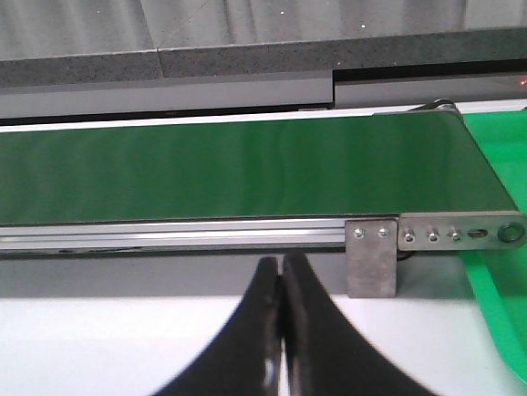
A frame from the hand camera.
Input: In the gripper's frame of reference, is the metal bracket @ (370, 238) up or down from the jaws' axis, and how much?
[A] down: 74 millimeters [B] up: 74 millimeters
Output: A
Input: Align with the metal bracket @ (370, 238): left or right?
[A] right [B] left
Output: A
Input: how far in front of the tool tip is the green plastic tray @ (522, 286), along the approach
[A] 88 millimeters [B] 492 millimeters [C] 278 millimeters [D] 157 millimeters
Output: D
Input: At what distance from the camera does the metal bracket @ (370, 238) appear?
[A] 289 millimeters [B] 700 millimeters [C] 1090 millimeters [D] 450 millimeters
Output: A
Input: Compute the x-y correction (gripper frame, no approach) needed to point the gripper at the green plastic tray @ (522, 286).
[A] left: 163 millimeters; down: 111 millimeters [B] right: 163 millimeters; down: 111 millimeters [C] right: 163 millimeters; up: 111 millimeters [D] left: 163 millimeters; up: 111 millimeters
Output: B
